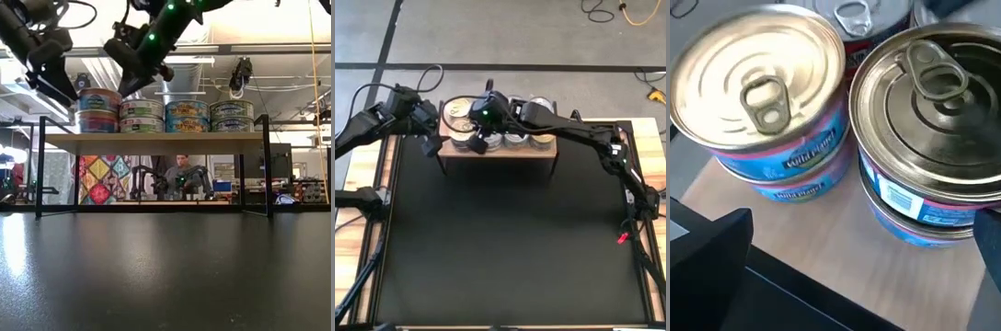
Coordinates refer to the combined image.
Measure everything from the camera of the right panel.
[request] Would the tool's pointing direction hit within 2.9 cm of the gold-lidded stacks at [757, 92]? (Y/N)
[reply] N
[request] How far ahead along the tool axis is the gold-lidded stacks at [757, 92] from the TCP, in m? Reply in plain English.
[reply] The forward distance from the fingertips along the gripper's axis to the gold-lidded stacks at [757, 92] is 0.042 m.
